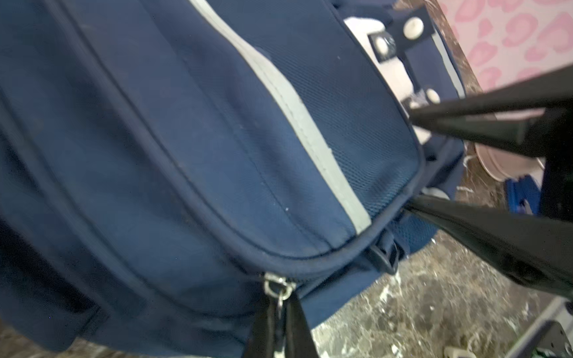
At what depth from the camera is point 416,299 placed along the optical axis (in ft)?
0.904

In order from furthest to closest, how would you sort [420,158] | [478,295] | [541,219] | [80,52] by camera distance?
1. [478,295]
2. [420,158]
3. [541,219]
4. [80,52]

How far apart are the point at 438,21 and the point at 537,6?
17.3 cm

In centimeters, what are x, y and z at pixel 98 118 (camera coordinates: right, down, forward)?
(-6.6, -2.0, 7.6)

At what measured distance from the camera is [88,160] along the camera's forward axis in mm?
75

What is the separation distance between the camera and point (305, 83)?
0.125 metres

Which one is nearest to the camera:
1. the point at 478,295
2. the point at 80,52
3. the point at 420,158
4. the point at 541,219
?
the point at 80,52

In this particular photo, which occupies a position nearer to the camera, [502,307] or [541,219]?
[541,219]

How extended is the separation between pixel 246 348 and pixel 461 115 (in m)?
0.138

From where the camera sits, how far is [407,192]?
4.60 inches

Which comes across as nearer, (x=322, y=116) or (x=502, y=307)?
(x=322, y=116)

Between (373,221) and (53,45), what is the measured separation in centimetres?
13.7

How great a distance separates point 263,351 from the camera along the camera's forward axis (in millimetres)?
63

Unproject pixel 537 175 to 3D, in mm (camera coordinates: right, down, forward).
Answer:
(536, -6, 493)

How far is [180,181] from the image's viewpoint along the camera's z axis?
7.0cm

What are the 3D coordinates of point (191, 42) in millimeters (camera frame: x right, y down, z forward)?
(-39, -52, 89)

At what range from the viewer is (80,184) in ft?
0.242

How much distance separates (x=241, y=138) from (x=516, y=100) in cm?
12.1

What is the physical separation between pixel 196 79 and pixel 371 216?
91 mm

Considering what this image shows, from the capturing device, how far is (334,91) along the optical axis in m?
0.130

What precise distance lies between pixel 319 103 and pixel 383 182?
52mm

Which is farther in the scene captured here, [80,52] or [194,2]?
[194,2]

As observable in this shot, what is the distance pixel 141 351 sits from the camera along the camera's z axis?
12.9 cm
